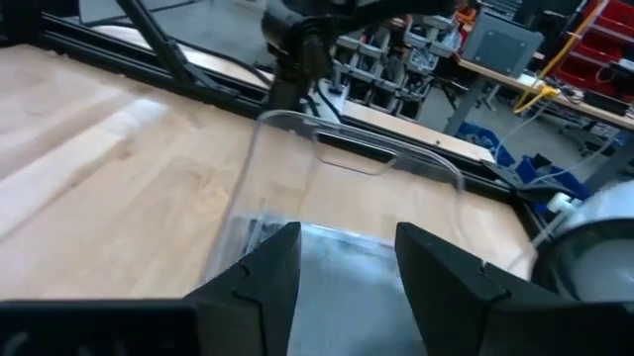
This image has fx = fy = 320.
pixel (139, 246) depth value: 24.3 centimeters.
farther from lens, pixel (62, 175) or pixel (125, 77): Pixel (125, 77).
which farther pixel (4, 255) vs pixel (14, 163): Pixel (14, 163).
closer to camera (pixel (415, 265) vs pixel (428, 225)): Pixel (415, 265).
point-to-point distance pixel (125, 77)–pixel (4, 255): 29.9 centimeters.
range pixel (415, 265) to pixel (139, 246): 22.6 centimeters.
